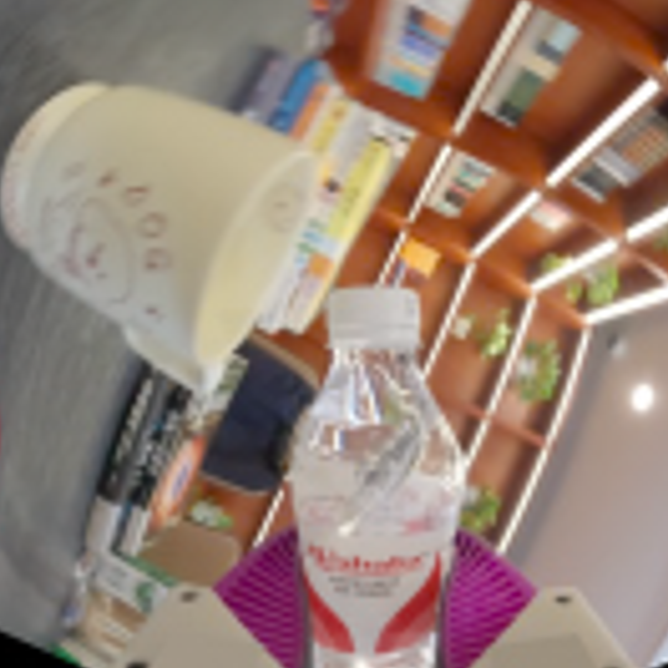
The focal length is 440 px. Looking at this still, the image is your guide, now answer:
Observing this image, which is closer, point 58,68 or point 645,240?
point 58,68

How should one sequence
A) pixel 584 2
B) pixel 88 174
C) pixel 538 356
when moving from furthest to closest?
pixel 538 356 → pixel 584 2 → pixel 88 174

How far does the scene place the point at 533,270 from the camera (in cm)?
249.0

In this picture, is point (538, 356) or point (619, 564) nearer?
point (619, 564)

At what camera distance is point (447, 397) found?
7.799ft

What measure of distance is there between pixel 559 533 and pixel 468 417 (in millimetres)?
866

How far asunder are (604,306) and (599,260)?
0.477 m

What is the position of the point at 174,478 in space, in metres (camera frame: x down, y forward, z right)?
(0.154, 0.443, -0.176)

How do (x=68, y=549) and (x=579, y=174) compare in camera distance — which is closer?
(x=68, y=549)

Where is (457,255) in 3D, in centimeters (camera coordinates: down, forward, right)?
(-45.6, 244.8, 70.5)

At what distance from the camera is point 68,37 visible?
11.8 centimetres

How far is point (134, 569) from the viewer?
404 millimetres

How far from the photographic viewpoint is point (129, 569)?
1.321 ft

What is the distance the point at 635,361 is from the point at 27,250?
104.01 inches

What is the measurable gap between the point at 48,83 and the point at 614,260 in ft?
8.390

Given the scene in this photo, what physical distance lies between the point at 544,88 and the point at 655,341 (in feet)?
4.918

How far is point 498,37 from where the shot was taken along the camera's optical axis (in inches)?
47.91

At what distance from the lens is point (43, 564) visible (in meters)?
0.268

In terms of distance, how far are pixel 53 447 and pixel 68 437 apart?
20 mm

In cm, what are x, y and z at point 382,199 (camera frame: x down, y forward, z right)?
(-77.9, 247.7, 26.8)

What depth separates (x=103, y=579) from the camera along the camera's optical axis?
0.397 metres

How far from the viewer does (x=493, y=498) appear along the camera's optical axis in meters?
2.223

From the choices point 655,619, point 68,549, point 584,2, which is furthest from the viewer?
point 655,619
